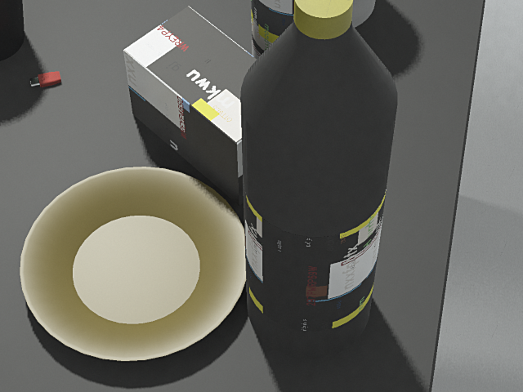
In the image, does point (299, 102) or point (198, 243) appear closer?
point (299, 102)

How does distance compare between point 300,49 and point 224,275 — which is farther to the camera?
point 224,275

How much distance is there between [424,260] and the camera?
2.945ft

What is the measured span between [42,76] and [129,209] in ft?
0.505

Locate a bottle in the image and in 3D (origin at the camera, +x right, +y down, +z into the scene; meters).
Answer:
(315, 180), at (0.030, -0.008, 0.679)

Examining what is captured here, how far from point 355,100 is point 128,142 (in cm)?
34.6

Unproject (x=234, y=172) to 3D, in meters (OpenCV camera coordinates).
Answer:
(-0.020, -0.017, 0.896)

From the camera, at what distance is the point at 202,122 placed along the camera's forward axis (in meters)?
0.885

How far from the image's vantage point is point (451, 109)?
97.8cm

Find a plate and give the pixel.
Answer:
[134, 264]

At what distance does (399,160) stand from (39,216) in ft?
0.909

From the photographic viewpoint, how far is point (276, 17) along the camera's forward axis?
3.021 feet

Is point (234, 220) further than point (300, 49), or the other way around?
point (234, 220)

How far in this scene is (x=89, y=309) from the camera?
34.27 inches

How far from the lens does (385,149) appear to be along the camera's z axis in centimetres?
69.0

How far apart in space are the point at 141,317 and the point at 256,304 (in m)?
0.090

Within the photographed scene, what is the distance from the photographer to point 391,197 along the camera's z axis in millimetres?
930

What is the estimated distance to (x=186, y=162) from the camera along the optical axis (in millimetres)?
950

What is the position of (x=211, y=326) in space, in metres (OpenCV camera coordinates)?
(-0.035, 0.090, 0.848)
